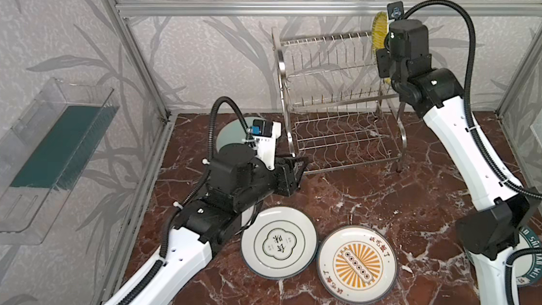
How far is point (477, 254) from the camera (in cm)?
59.7
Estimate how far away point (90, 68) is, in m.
0.895
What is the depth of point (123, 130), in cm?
104.7
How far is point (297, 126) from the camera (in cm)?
113.4
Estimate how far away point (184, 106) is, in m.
1.271
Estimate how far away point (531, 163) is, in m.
1.138
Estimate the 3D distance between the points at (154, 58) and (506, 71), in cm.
112.9
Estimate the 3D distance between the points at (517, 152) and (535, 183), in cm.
11.9
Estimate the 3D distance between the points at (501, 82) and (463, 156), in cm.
77.3
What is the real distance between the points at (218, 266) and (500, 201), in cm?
67.4
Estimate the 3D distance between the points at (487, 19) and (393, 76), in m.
0.564
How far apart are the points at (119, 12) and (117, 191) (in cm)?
49.5
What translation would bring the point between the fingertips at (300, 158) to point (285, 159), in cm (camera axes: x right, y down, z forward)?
-2.4, -0.2, -8.1
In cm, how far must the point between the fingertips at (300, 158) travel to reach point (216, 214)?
24.7
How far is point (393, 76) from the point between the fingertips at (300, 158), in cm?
25.6
